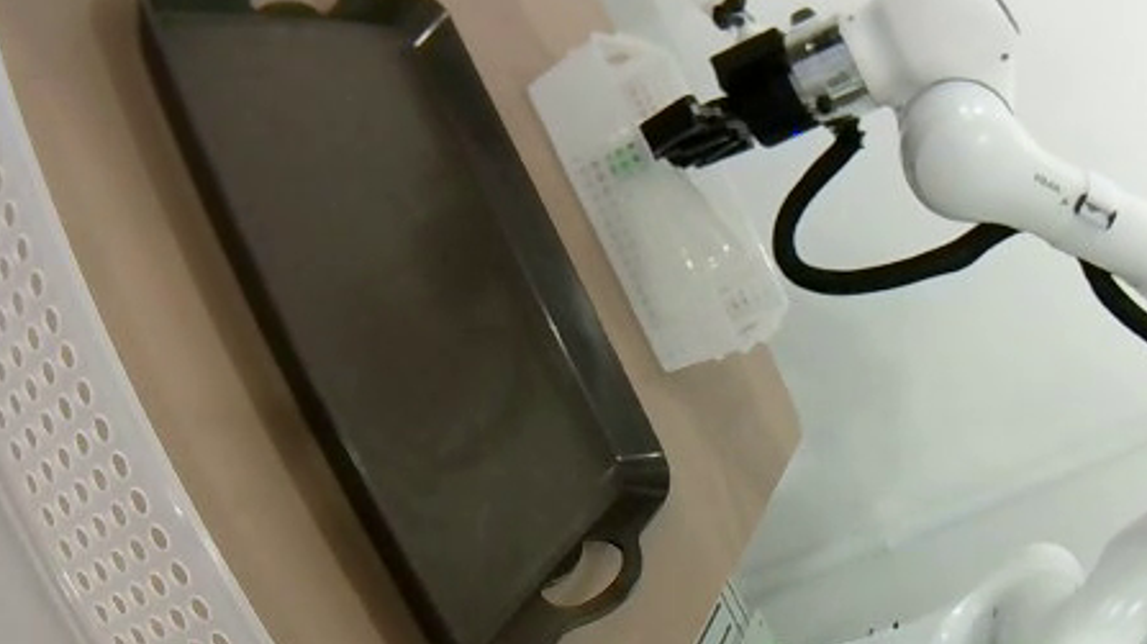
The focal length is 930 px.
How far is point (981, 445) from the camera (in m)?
1.670
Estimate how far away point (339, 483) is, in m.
0.403
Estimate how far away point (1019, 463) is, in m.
1.663
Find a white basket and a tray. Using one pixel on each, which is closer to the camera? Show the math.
White basket: pixel (704, 288), depth: about 74.2 cm
Tray: pixel (424, 314), depth: about 50.1 cm
Depths: 50.1 < 74.2
Closer: tray
